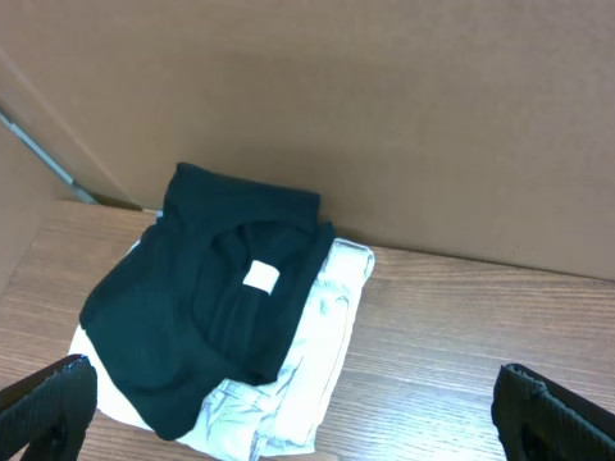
The black garment at 186,328 is on the left or the right of the end effector?
=> left
how far is the black garment at 186,328 in front of gripper along the direction its pointing
(in mm)
=> 227
